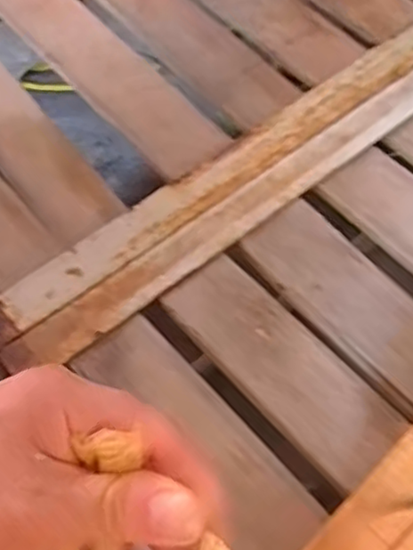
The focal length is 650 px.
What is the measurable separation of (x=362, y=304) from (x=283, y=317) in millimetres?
51

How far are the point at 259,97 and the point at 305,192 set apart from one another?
4.02 inches

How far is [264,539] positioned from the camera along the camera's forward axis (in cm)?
35.7

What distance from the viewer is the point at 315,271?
17.65 inches

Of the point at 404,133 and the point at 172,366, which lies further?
the point at 404,133

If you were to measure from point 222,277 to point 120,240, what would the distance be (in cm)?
7.4

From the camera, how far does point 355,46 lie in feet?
1.83

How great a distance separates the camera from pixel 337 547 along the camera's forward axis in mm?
328

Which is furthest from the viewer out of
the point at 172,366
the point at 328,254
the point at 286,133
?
the point at 286,133

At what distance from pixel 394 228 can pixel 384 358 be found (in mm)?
101

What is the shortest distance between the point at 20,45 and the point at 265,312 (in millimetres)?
661

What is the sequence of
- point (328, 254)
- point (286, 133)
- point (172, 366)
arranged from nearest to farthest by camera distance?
point (172, 366)
point (328, 254)
point (286, 133)

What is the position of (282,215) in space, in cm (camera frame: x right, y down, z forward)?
(5.1, -4.0, 46.6)

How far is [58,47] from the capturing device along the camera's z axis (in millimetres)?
535

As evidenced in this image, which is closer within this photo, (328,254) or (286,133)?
(328,254)

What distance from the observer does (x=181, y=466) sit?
0.21 m

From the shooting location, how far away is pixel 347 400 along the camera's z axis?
0.40 meters

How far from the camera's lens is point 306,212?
1.538ft

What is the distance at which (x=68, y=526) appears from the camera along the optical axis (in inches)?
7.79

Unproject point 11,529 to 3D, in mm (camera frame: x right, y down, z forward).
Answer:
(-61, 80, 192)

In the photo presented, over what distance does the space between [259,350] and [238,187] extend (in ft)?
0.42

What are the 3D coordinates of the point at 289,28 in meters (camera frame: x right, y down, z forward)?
(0.066, -0.203, 0.563)
